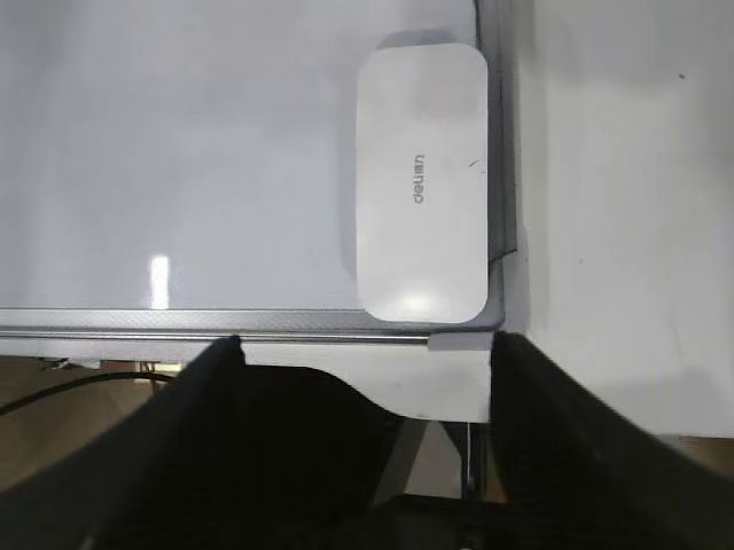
is the eraser @ 422,185 closer than 60 centimetres to the camera
Return a boolean.
True
What is the distance between the camera and pixel 552,229 (centimeters)? Reply in plain English.
About 28.5 centimetres.
What's the range from the camera to pixel 303,295 (centimeters)? Reply in plain English.
I'd estimate 30.0 centimetres.
Estimate depth: pixel 276,311. Use centimeters. Reply in plain English.
Estimated at 30.3 centimetres.
